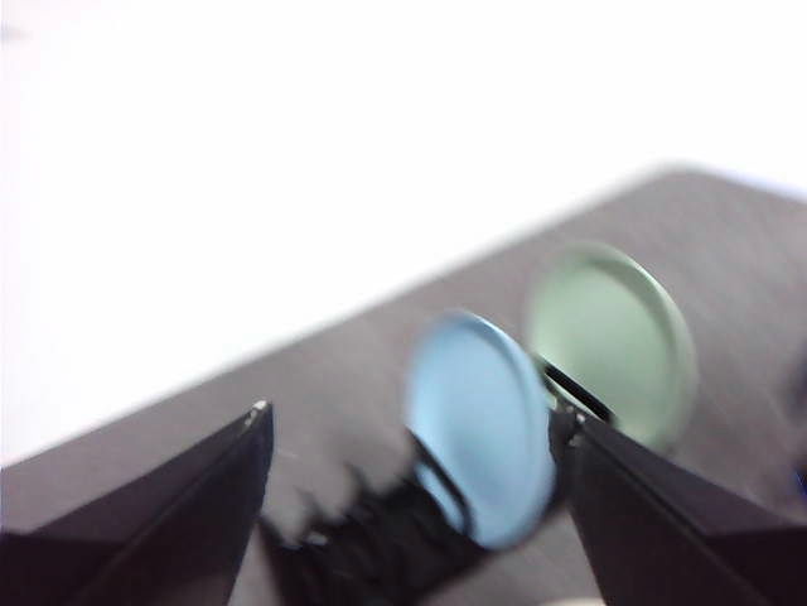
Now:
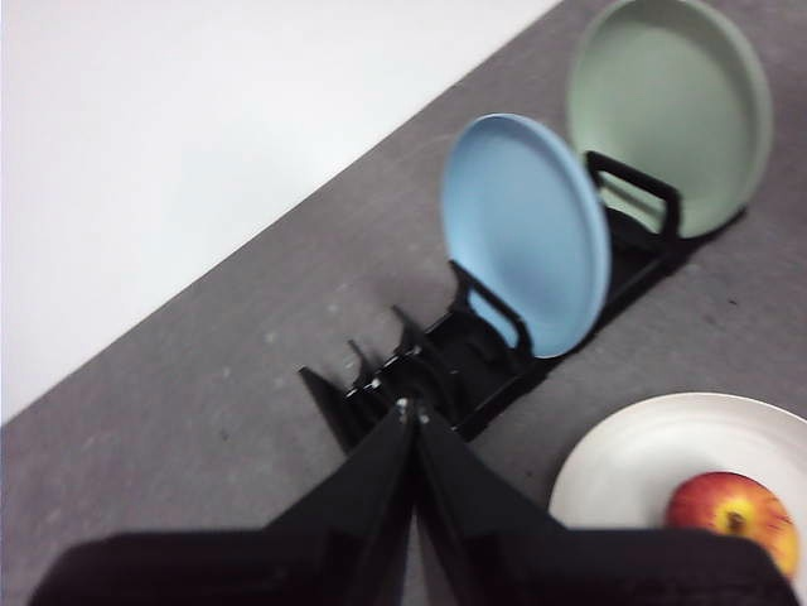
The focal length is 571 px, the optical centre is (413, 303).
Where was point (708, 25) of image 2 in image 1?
[646, 289]
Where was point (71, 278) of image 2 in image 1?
[43, 376]
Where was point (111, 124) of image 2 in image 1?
[133, 249]
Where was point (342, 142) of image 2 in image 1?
[331, 302]
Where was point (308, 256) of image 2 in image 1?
[276, 400]
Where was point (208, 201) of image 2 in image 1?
[197, 330]
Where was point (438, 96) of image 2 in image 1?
[423, 281]
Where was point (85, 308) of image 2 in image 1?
[45, 407]
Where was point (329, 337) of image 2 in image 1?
[280, 484]
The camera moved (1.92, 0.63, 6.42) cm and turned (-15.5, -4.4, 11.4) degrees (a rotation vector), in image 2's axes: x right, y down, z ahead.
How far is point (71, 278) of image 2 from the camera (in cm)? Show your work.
Same point in image 1: (43, 376)
Lens distortion: small
Without the rotation = (43, 376) rotated by (15.5, 4.4, -11.4) degrees = (112, 286)
Parallax in x = 112 − 71 = 41 px
Pixels from centre = 112 − 413 = -301 px
Depth = (focal length × move right − pixels from centre × move ahead) ÷ parallax = (571 × 1.92 − (-301) × 6.42) ÷ 41 = (1096.32 − (-1932.42)) ÷ 41 = 3028.74 ÷ 41 = 73.9 cm
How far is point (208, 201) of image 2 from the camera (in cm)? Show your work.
Same point in image 1: (197, 330)
Lens distortion: small
Without the rotation = (197, 330) rotated by (15.5, 4.4, -11.4) degrees = (237, 214)
Parallax in x = 237 − 208 = 29 px
Pixels from centre = 237 − 413 = -176 px
Depth = (focal length × move right − pixels from centre × move ahead) ÷ parallax = (571 × 1.92 − (-176) × 6.42) ÷ 29 = (1096.32 − (-1129.92)) ÷ 29 = 2226.24 ÷ 29 = 76.8 cm
